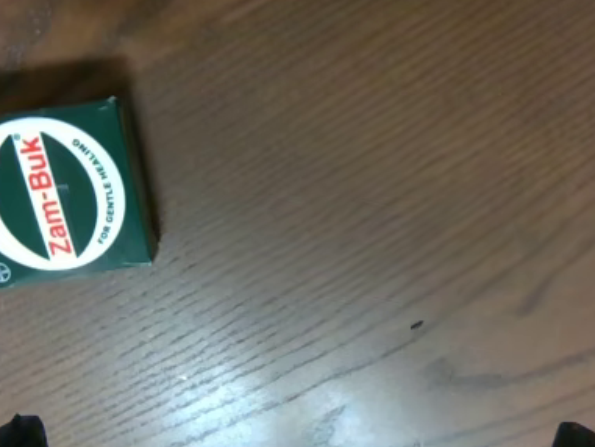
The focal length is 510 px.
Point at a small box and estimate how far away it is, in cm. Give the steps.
Location: (57, 207)
Opposite edges: (34, 112), (61, 276)
Span in the image = √((61 − 34)² + (276 − 112)²) = 166 px
Actual span ≈ 6.0 cm
Distance from the camera = focal length × actual span ÷ span in the image = 510 × 6.0 ÷ 166 = 18.4 cm
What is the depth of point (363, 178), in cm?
22.1
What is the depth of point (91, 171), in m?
0.180
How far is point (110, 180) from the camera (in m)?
0.182
